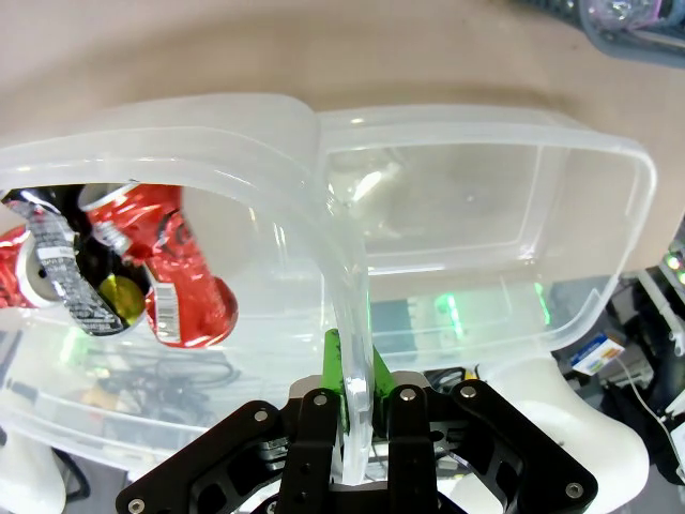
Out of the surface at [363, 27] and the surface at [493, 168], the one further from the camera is the surface at [493, 168].
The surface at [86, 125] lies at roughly 0.252 m from the camera.
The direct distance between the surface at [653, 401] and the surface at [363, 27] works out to 2.566 m.
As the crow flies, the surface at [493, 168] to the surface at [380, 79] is 0.122 m.
